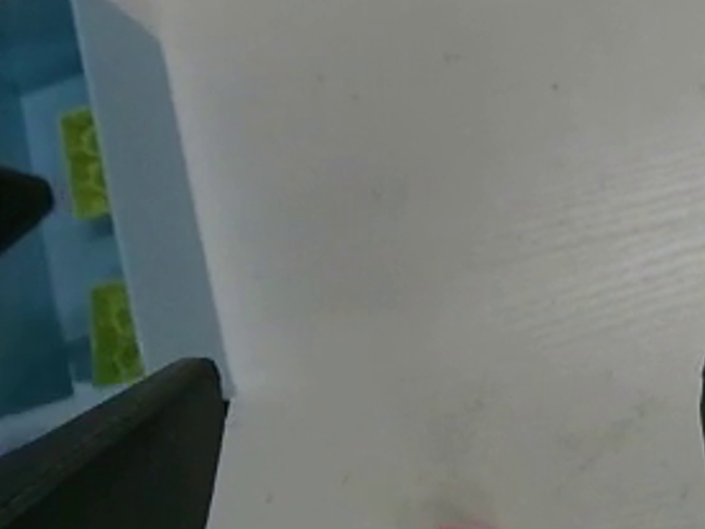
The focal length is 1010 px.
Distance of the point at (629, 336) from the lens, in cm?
The point at (629, 336) sits about 38.5 centimeters away.
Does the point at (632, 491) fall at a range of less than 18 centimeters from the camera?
No
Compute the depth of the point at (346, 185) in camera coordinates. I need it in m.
It's about 0.430 meters away.
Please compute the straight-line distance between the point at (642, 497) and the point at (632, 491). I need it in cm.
That's roughly 0.4 centimeters.
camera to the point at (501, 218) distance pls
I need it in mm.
408 millimeters, roughly.
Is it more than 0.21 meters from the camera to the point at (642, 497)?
Yes
